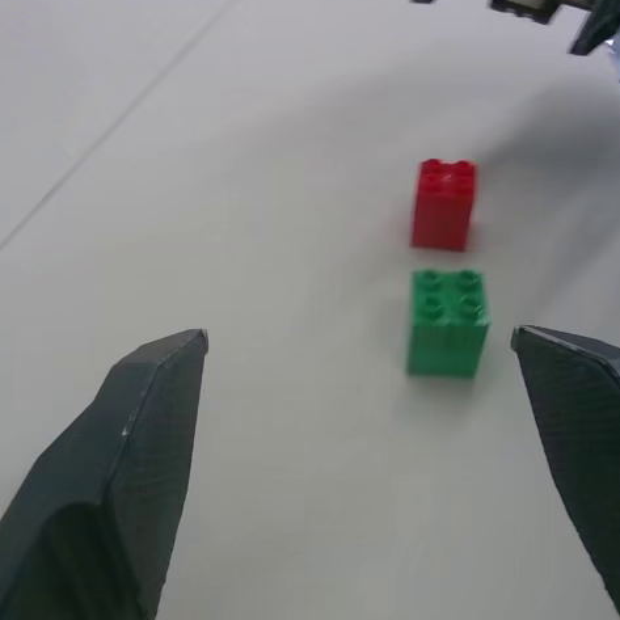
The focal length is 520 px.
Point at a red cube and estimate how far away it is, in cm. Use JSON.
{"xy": [445, 194], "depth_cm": 27.4}
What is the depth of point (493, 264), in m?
0.280
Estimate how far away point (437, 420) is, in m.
0.218
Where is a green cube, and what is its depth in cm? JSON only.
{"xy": [451, 321], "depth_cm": 21.4}
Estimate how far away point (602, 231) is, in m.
0.292
